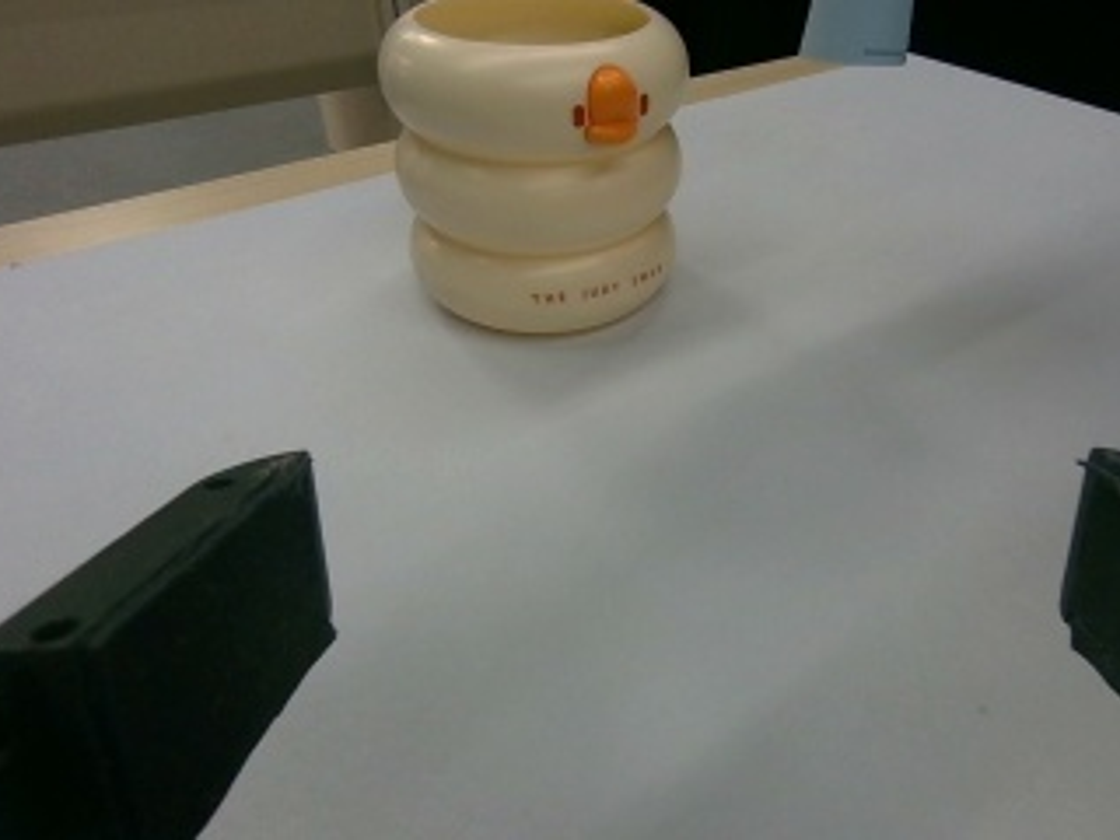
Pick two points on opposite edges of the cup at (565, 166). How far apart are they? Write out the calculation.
Real span ~ 9.7 cm
Opposite edges: (397, 166), (677, 166)
Span in the image = 677 - 397 = 280 px
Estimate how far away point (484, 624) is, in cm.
19.0
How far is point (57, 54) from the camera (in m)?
1.318
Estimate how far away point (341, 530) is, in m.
0.211
